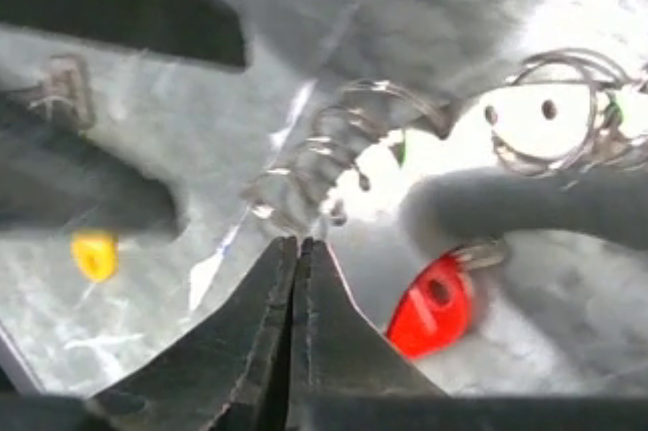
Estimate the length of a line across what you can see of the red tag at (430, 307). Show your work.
Physical size: about 1.4 cm
Edges: (409, 286), (458, 336)
Apparent size = sqrt((458 - 409)^2 + (336 - 286)^2) = 70 px
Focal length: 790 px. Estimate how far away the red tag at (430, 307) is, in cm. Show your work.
Depth = focal length * physical size / apparent size = 790 * 1.4 / 70 = 15.8 cm
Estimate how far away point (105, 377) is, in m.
0.272
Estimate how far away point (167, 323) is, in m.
0.240
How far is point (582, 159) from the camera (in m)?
0.143
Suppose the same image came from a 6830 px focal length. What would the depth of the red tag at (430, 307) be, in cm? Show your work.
Depth = focal length * physical size / apparent size = 6830 * 1.4 / 70 = 136.6 cm
